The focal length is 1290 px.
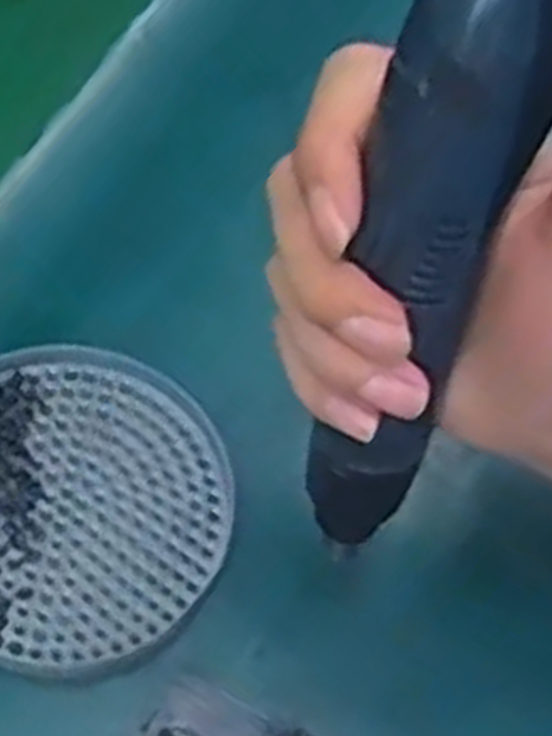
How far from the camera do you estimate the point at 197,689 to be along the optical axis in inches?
16.48

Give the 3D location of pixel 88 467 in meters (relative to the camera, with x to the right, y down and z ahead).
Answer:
(-0.065, 0.034, 0.446)

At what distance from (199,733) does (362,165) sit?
7.90 inches

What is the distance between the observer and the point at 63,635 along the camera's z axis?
1.364ft

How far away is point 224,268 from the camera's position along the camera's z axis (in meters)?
0.491

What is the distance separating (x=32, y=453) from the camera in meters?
0.445

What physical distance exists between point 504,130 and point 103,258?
24.3cm

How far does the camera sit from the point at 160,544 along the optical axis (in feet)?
1.429

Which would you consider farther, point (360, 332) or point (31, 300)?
point (31, 300)

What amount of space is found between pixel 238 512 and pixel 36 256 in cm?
13.6

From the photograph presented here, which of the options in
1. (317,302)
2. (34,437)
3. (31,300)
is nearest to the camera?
(317,302)

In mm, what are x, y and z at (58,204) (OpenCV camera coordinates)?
(-85, -63, 503)

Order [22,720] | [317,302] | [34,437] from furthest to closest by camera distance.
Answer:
[34,437]
[22,720]
[317,302]

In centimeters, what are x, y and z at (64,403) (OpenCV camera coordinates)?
(-7.5, 1.2, 45.5)

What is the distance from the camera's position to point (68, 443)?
44.9 cm

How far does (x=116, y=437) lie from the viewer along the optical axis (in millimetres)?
451

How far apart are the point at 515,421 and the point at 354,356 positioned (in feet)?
0.209

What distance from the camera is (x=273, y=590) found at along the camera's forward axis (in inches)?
17.37

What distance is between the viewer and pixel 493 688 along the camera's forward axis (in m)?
0.443

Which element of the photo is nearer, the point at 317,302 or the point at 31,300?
the point at 317,302

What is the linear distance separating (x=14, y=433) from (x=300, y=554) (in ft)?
0.356

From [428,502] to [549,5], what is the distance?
0.213 m
